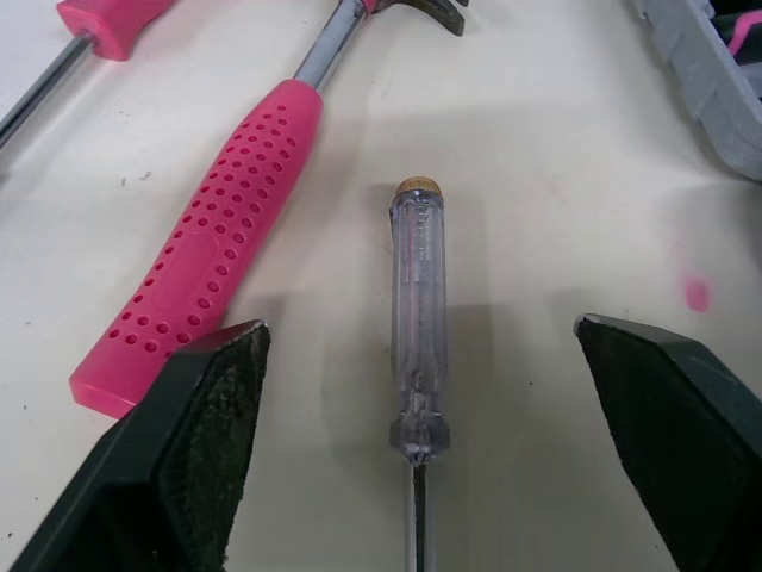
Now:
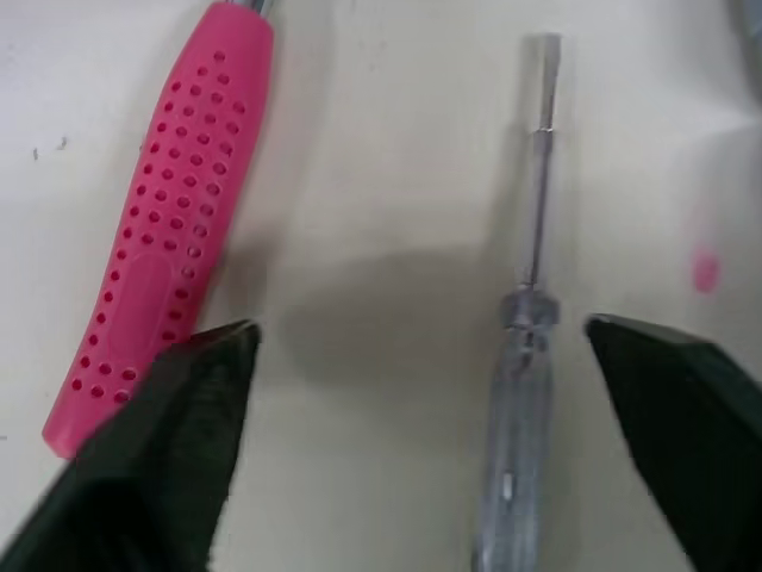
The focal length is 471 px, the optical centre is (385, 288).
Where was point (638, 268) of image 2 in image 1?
[634, 287]
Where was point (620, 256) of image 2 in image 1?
[616, 276]
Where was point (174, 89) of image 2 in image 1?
[244, 127]
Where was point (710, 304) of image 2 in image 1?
[706, 322]
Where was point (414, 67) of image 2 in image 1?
[433, 133]
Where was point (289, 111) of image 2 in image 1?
[330, 156]
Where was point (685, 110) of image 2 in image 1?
[655, 171]
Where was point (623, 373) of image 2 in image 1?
on the gripper
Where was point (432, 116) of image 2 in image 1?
[447, 165]
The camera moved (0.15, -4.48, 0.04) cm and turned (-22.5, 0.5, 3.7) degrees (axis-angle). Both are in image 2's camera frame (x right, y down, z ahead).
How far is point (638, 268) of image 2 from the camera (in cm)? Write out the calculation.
In image 1: (634, 287)
Lens distortion: small
With the camera's turn undone = (634, 287) rotated by (22.5, -0.5, -3.7) degrees = (644, 74)
Parallax in y = 74 - 268 = -194 px
Pixels from centre = 74 - 288 = -214 px
Depth = (focal length × move down - pixels from centre × move ahead) / parallax = (471 × (-4.48) - (-214) × 0.04) / (-194) = (-2110.08 - (-8.56)) / (-194) = -2101.52 / (-194) = 10.8 cm
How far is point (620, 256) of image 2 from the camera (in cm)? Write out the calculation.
In image 1: (616, 276)
Lens distortion: small
With the camera's turn undone = (616, 276) rotated by (22.5, -0.5, -3.7) degrees = (626, 62)
Parallax in y = 62 - 256 = -194 px
Pixels from centre = 62 - 288 = -226 px
Depth = (focal length × move down - pixels from centre × move ahead) / parallax = (471 × (-4.48) - (-226) × 0.04) / (-194) = (-2110.08 - (-9.04)) / (-194) = -2101.04 / (-194) = 10.8 cm
